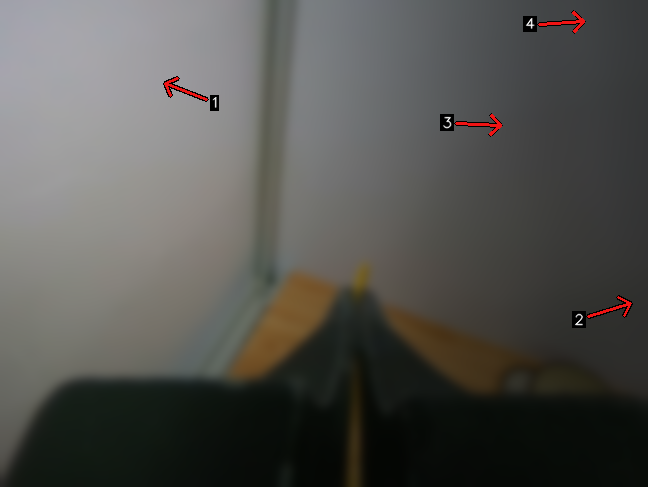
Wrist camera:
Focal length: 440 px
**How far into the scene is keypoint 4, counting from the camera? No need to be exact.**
0.39 m

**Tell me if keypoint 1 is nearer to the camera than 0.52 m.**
Yes

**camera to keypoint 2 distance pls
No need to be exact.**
0.55 m

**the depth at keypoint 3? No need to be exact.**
0.47 m

